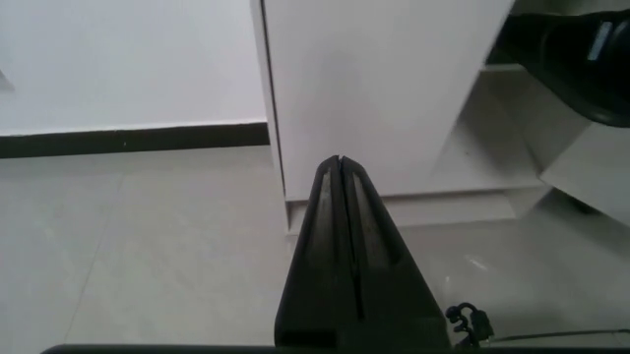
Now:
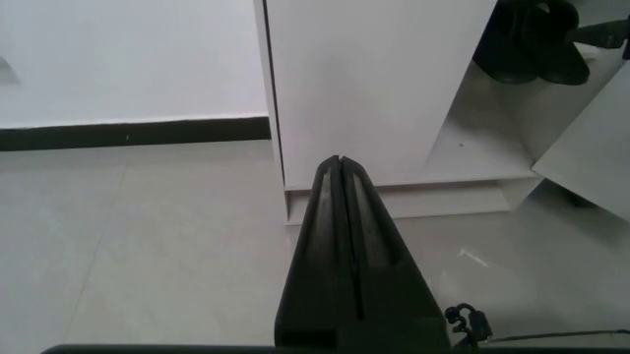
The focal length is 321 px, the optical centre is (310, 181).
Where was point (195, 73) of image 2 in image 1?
[193, 78]
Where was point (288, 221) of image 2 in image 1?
[289, 231]
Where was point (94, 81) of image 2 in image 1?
[90, 87]
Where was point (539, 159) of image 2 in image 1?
[547, 169]
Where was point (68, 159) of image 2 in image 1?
[64, 166]
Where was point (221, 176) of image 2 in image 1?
[221, 183]
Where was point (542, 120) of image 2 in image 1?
[551, 128]
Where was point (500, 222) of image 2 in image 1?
[506, 231]
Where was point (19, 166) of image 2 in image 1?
[14, 173]
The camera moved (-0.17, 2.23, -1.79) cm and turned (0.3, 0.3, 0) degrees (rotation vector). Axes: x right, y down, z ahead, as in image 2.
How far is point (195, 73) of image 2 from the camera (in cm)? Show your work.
In image 1: (193, 78)
Lens distortion: small
Without the rotation = (193, 78) rotated by (-0.3, -0.3, 0) degrees = (191, 80)
Disparity in y = 80 - 73 = 7 px, too small to triangulate
Depth ≈ 71.5 cm
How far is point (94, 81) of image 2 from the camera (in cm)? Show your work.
In image 1: (90, 87)
Lens distortion: small
Without the rotation = (90, 87) rotated by (-0.3, -0.3, 0) degrees = (88, 88)
Disparity in y = 88 - 81 = 7 px, too small to triangulate
Depth ≈ 71.2 cm
